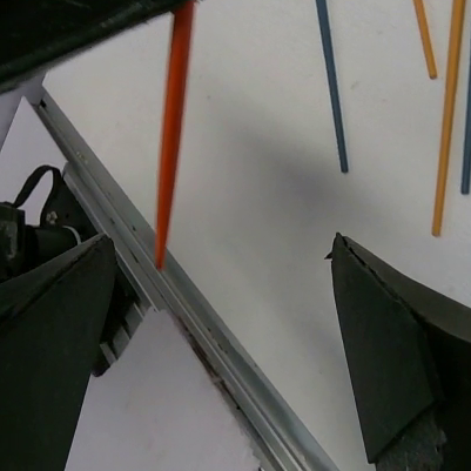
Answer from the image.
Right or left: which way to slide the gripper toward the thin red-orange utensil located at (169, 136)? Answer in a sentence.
The answer is left.
